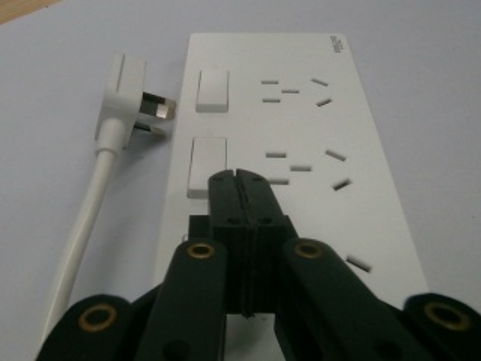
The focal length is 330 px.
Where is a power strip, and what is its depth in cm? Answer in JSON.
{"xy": [275, 118], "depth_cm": 14.1}
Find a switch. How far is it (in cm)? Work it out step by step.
Pixel: (212, 103)
Edges: (199, 91), (227, 91)
Span in pixels = 227 - 199 = 28 px
True span ≈ 1.3 cm
Distance from the camera = focal length × true span / span in pixels = 330 × 1.3 / 28 = 15.3 cm
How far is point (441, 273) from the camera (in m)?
0.126
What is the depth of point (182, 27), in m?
0.229
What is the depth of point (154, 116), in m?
0.158
